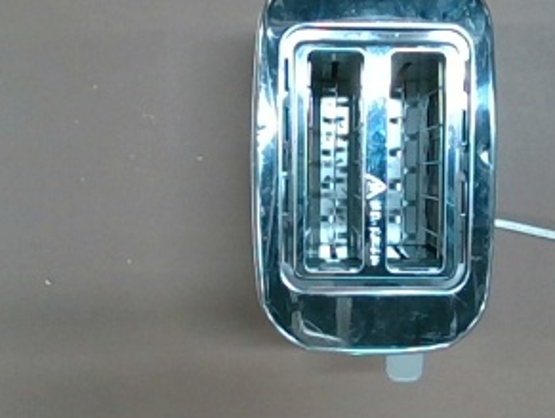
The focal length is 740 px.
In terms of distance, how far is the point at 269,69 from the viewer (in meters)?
0.467

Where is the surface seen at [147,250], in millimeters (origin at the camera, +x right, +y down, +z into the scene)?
(-112, 37, 660)

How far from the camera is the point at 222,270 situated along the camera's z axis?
0.657 meters

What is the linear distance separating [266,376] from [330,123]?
0.256 metres

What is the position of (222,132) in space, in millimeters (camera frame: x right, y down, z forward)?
(-47, -66, 650)

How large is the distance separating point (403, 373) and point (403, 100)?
19.2 cm

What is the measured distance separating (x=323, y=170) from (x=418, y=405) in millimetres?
261

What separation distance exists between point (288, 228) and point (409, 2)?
0.160 meters

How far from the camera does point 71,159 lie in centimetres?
65.9

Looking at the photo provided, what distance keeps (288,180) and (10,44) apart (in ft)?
1.068

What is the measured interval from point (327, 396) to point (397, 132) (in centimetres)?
26.8

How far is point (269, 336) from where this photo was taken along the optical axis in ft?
2.157

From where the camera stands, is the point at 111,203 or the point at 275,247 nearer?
the point at 275,247

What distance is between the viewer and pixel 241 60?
2.120 feet

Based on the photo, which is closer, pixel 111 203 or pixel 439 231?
pixel 439 231

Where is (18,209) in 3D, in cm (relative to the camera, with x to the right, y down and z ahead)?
(-22.4, 0.0, 66.4)

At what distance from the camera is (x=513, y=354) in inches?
25.36

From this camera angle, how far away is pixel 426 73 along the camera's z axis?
476mm

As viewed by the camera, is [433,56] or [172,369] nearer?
[433,56]

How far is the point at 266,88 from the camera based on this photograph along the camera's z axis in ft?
1.538

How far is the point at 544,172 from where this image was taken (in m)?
0.634
